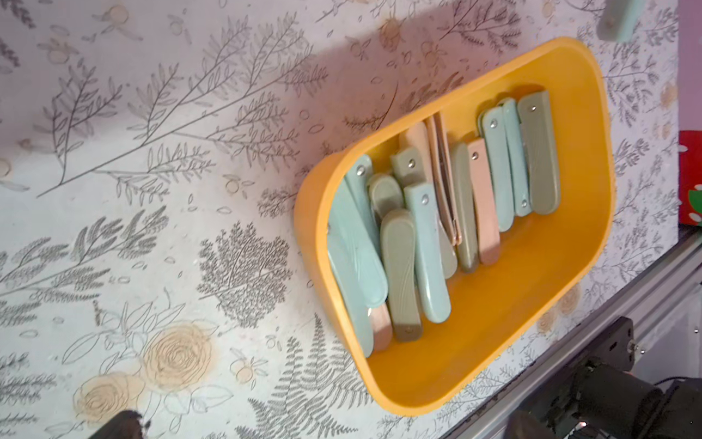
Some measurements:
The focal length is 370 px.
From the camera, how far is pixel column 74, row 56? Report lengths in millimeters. 170 millimeters
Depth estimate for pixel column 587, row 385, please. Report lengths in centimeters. 40.3 centimeters
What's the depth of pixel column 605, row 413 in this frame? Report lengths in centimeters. 38.3 centimeters
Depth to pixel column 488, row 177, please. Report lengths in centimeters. 29.8 centimeters
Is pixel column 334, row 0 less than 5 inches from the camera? no
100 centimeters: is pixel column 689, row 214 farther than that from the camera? no
